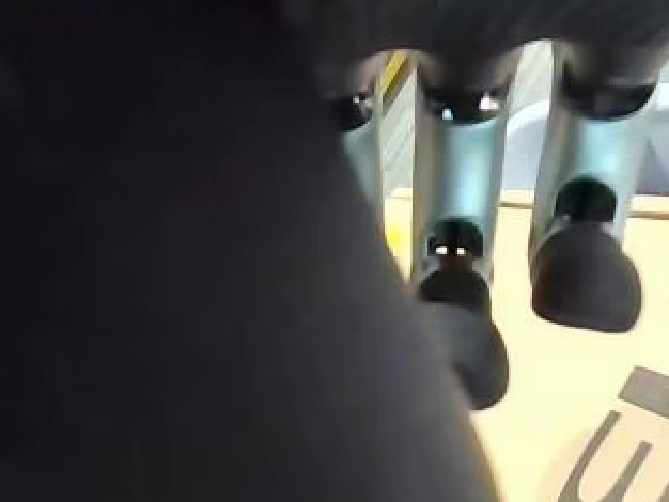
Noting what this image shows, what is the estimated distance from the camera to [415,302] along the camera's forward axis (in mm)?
74

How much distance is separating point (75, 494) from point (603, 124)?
9.4 cm

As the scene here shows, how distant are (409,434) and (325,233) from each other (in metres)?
0.024

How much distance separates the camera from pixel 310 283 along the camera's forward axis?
6.2 centimetres

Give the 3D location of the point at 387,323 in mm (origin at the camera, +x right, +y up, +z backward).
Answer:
(5, -7, -68)

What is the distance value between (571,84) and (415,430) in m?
0.062

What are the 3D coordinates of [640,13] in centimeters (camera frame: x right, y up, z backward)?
(3.8, 2.9, -8.9)

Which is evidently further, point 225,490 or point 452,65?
point 452,65

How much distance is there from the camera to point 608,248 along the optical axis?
111mm

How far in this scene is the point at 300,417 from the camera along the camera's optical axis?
2.31 inches

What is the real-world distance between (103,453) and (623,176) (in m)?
0.096

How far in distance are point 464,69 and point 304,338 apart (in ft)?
0.198

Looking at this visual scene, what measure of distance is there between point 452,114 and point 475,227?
0.070 ft

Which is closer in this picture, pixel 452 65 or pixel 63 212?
pixel 63 212

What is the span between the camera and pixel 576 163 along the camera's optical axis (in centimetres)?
11.4

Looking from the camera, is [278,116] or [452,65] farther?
[452,65]

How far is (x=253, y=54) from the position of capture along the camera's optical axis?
65 mm

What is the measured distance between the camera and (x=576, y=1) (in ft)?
0.282

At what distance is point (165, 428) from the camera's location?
0.051m

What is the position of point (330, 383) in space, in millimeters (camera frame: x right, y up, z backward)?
(0, -13, -63)

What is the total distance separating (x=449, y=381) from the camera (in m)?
0.075
